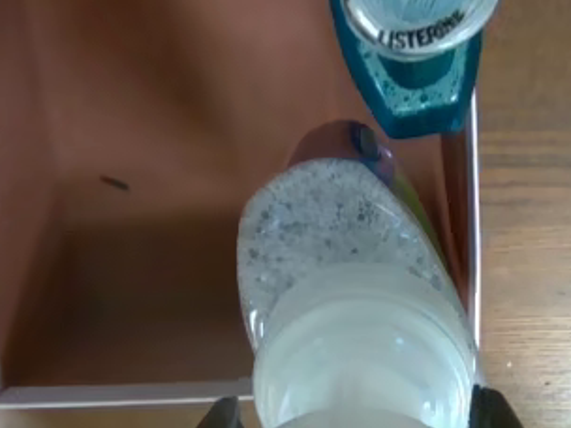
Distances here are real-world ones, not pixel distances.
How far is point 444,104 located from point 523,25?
14.7 cm

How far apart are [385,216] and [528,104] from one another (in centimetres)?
19.5

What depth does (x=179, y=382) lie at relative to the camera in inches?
9.92

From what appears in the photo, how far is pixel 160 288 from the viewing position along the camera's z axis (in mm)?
325

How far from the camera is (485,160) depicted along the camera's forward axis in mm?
292

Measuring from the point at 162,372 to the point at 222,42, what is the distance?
153 mm

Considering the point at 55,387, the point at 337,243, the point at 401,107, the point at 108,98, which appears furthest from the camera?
the point at 108,98

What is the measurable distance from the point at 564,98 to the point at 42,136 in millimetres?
254

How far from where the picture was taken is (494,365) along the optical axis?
319 millimetres

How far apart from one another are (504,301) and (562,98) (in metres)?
0.106

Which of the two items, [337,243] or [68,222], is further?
[68,222]

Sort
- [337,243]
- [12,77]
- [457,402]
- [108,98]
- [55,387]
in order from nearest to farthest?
[457,402] → [337,243] → [55,387] → [12,77] → [108,98]

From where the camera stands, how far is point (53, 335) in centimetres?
29.7

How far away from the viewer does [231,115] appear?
0.299 m

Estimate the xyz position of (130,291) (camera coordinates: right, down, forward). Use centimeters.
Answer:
(-8.1, 4.1, 32.8)

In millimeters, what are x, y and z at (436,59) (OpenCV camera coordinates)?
(38, -39, 150)

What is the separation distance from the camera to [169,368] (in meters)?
0.265

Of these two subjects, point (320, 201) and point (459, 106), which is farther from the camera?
point (459, 106)

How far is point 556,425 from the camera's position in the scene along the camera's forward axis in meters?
0.324

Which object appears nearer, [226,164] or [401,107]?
[401,107]

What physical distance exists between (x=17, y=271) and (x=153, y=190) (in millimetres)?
73

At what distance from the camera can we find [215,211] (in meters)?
0.313

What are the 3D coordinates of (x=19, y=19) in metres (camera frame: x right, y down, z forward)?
(-0.125, -0.092, 0.293)
